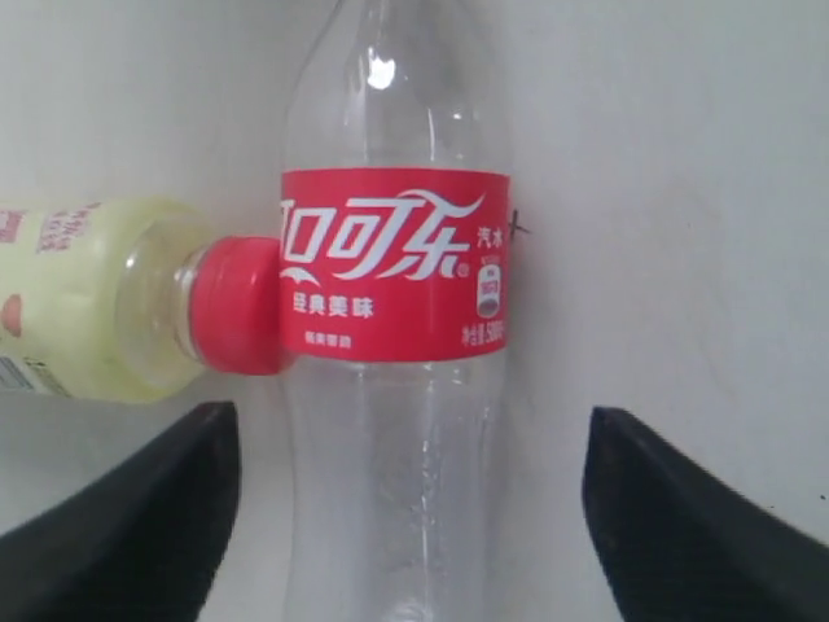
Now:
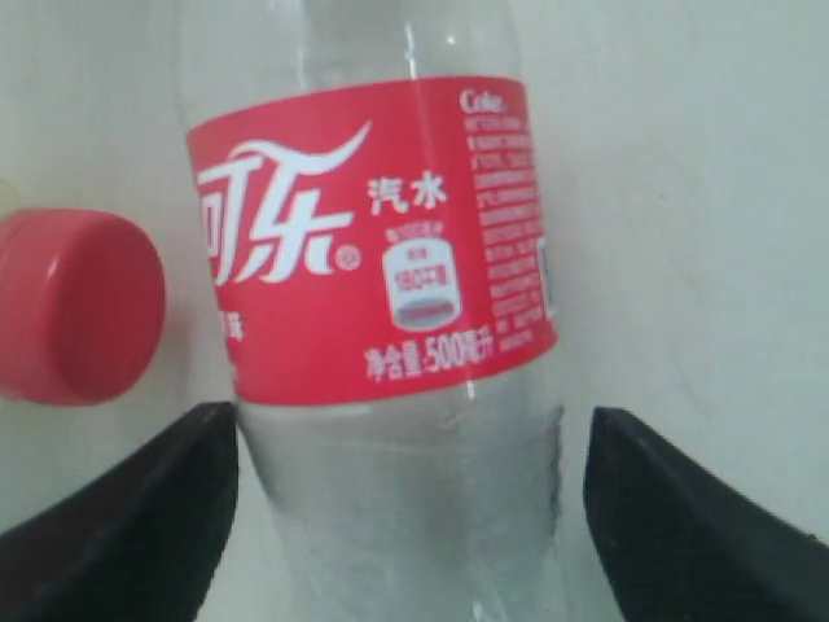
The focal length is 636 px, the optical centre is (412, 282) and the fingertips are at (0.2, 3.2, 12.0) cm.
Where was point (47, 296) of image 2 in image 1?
[251, 298]
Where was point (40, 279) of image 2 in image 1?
[246, 286]
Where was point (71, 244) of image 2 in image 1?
[264, 261]
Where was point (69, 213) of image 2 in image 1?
[259, 239]
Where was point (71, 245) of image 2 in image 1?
[264, 262]
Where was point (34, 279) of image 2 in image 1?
[242, 286]
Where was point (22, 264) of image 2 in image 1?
[233, 276]
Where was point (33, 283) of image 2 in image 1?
[241, 289]
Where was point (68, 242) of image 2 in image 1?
[262, 260]
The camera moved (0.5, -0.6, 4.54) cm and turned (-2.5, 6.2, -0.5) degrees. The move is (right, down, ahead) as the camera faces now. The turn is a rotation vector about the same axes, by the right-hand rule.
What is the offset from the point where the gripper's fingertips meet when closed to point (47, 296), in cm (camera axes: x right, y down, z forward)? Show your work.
In image 1: (251, 298)
Lens distortion: small
With the camera's turn undone = (251, 298) rotated by (2.5, -6.2, 0.5) degrees = (175, 269)
Disparity in x = 175 - 47 = 128 px
Pixels from centre = 175 - 412 = -237 px
Depth = (focal length * move right - pixels from centre * move ahead) / disparity = (636 * 0.5 - (-237) * 4.54) / 128 = (318 - (-1075.98)) / 128 = 1393.98 / 128 = 10.9 cm
Right of the camera = (x - centre x) * depth / focal length = (47 - 412) * 10.9 / 636 = -6.3 cm
Down from the camera = (y - centre y) * depth / focal length = (296 - 282) * 10.9 / 636 = 0.2 cm
From the fingertips = (right, down, depth) - fingertips = (-6.3, 0.2, 10.9) - (0.2, 3.2, 12.0) = (-6.5, -3.0, -1.1) cm
Between the fingers? no
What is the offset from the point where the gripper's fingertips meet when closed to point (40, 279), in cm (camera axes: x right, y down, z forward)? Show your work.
In image 1: (246, 286)
Lens distortion: small
With the camera's turn undone = (246, 286) rotated by (2.5, -6.2, 0.5) degrees = (170, 256)
Disparity in x = 170 - 40 = 130 px
Pixels from centre = 170 - 412 = -242 px
Depth = (focal length * move right - pixels from centre * move ahead) / disparity = (636 * 0.5 - (-242) * 4.54) / 130 = (318 - (-1098.68)) / 130 = 1416.68 / 130 = 10.9 cm
Right of the camera = (x - centre x) * depth / focal length = (40 - 412) * 10.9 / 636 = -6.4 cm
Down from the camera = (y - centre y) * depth / focal length = (279 - 282) * 10.9 / 636 = -0.1 cm
From the fingertips = (right, down, depth) - fingertips = (-6.4, -0.1, 10.9) - (0.2, 3.2, 12.0) = (-6.6, -3.3, -1.1) cm
Between the fingers? no
